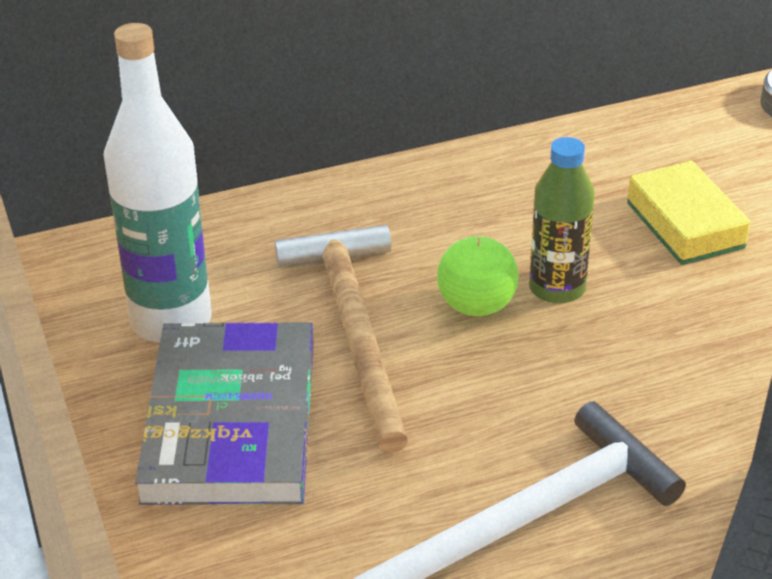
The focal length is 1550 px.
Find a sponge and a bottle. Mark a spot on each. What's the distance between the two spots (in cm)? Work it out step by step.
Sponge: at (687, 212), depth ≈ 149.7 cm
Bottle: at (154, 198), depth ≈ 130.8 cm
Offset in the image plane ≈ 48.8 cm
Depth offset = 149.7 - 130.8 = 18.9 cm
Straight-line distance = √(offset in the image plane² + depth offset²) = √(48.8² + 18.9²) = 52.3 cm
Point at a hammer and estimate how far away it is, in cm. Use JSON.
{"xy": [543, 497], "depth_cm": 122.7}
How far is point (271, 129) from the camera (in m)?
1.804
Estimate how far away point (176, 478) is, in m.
1.244
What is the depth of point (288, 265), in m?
1.487
